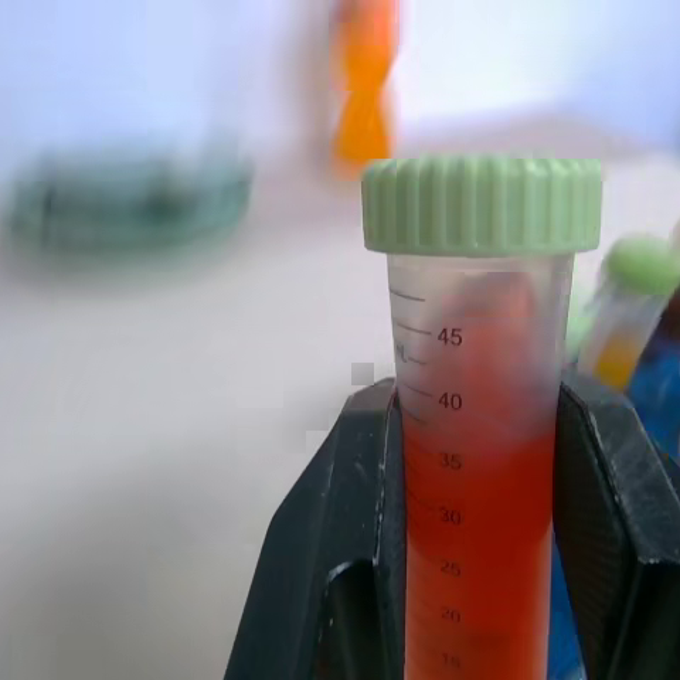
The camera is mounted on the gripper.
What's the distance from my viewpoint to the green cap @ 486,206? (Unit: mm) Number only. 65
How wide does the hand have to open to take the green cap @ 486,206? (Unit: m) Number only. 0.011
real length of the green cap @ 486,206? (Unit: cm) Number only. 3.0
